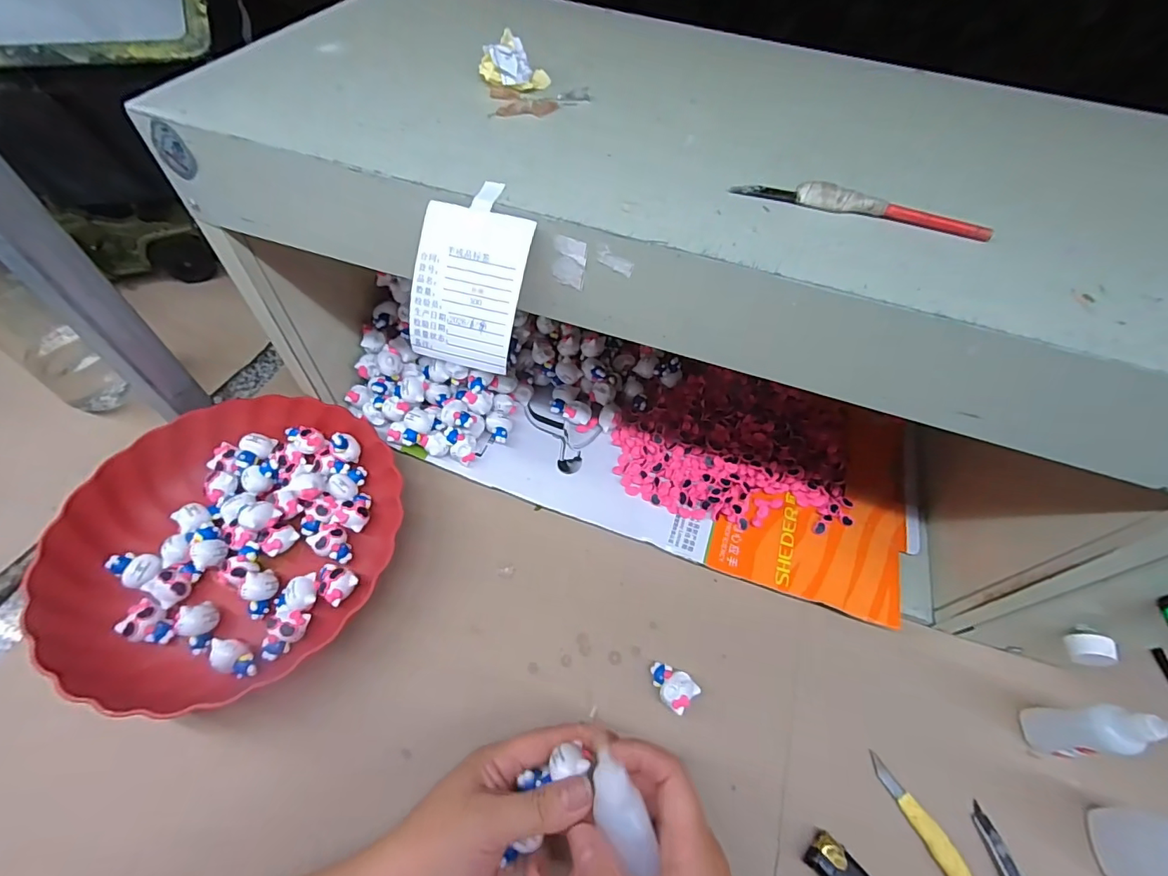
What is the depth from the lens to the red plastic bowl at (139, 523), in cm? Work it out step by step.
Opposite edges: (36, 550), (394, 550)
Physical size parallel to the image plane ≈ 28.6 cm
Size in pixels = 394 - 36 = 358 px
Focal length ≈ 490 px
Depth = focal length × physical size / size in pixels = 490 × 28.6 / 358 = 39.1 cm
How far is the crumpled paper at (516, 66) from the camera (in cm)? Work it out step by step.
Opposite edges: (504, 29), (548, 86)
Physical size parallel to the image plane ≈ 4.2 cm
Size in pixels = √((548 - 504)² + (86 - 29)²) = 72 px
Depth = focal length × physical size / size in pixels = 490 × 4.2 / 72 = 28.6 cm
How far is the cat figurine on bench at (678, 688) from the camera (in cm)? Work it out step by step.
Opposite edges: (650, 665), (693, 701)
Physical size parallel to the image plane ≈ 4.1 cm
Size in pixels = √((693 - 650)² + (701 - 665)²) = 56 px
Depth = focal length × physical size / size in pixels = 490 × 4.1 / 56 = 35.9 cm
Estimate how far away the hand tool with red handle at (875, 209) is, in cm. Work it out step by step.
Opposite edges: (733, 186), (992, 236)
Physical size parallel to the image plane ≈ 12.7 cm
Size in pixels = √((992 - 733)² + (236 - 186)²) = 264 px
Depth = focal length × physical size / size in pixels = 490 × 12.7 / 264 = 23.6 cm
